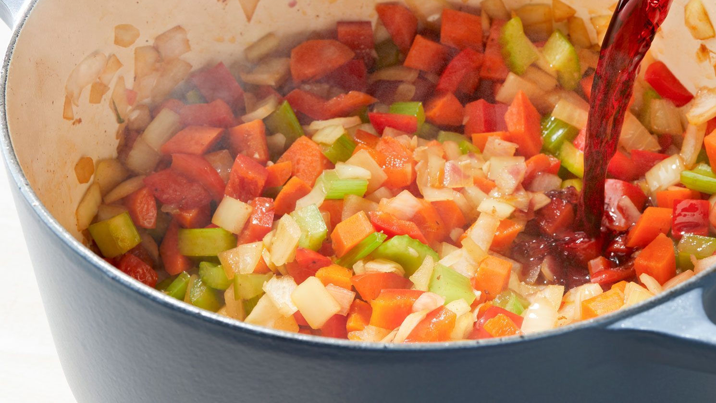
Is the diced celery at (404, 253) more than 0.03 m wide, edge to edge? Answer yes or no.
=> No.
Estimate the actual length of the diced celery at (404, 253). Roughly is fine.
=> 0.02 m.
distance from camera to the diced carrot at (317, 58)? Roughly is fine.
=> 0.52 m.
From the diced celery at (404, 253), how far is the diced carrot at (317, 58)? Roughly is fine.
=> 0.11 m.
